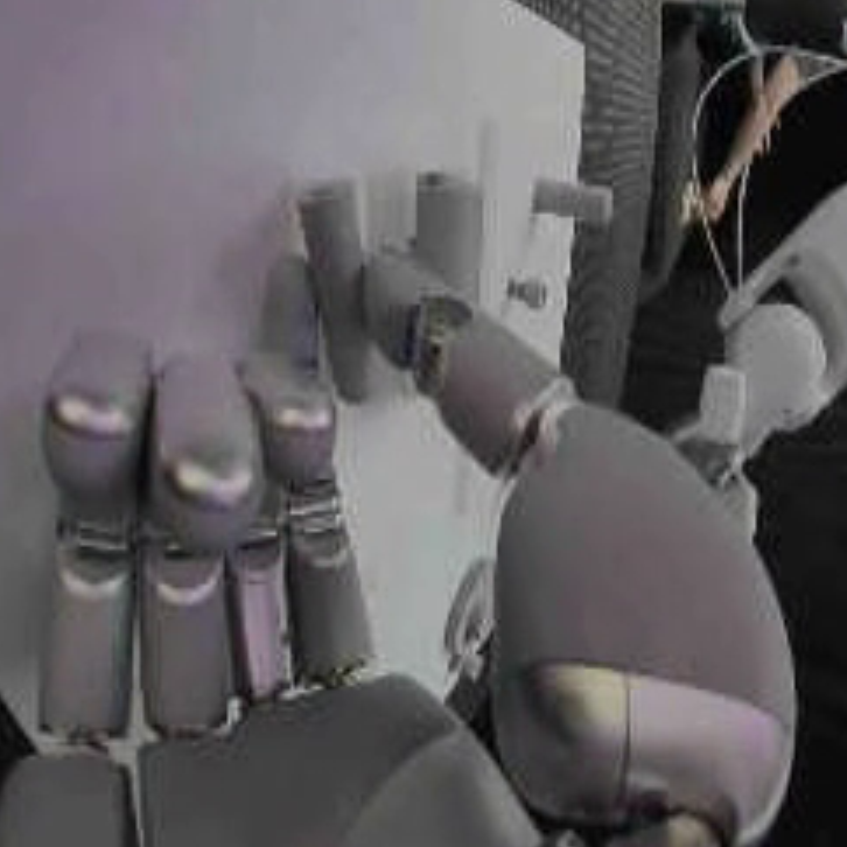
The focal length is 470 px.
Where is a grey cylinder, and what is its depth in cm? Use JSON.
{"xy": [449, 208], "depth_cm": 14.6}
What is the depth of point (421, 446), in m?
0.225
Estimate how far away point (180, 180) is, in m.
0.106
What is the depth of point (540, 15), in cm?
23.2
